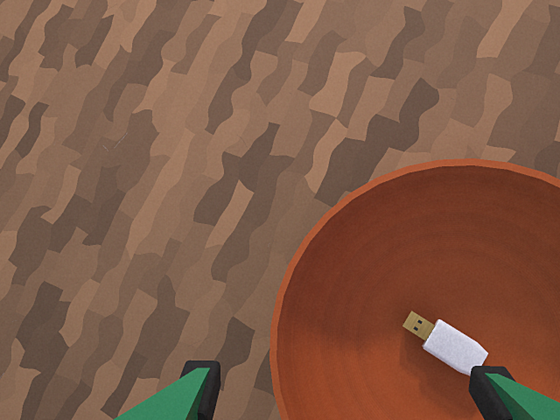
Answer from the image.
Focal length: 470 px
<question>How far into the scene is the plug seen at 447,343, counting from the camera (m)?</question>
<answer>about 0.202 m</answer>
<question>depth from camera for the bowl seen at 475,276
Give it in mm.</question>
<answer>about 215 mm</answer>
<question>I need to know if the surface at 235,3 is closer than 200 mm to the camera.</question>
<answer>no</answer>
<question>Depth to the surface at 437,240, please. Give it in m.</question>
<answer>about 0.219 m</answer>
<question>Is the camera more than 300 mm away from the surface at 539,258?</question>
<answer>no</answer>
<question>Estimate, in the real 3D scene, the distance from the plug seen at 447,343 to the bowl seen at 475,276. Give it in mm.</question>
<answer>about 34 mm</answer>
